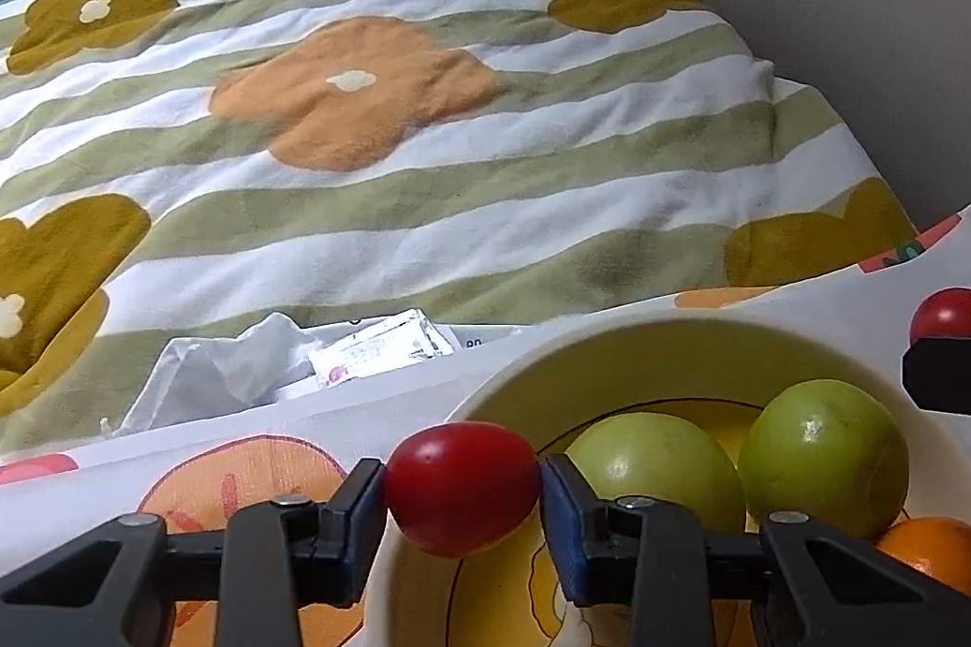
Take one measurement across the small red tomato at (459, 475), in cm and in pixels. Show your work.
Real size ~ 2.7 cm
Endpoints: (443, 425), (484, 548)
Size in pixels = sqrt((484 - 443)**2 + (548 - 425)**2) = 130 px
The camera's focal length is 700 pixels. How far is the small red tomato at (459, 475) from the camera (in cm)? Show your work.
Distance = focal length * real size / size in pixels = 700 * 2.7 / 130 = 14.5 cm
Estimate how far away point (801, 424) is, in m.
0.181
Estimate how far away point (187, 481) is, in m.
0.221
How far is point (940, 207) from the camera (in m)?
0.727
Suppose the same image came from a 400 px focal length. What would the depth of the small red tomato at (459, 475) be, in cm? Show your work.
Distance = focal length * real size / size in pixels = 400 * 2.7 / 130 = 8.3 cm
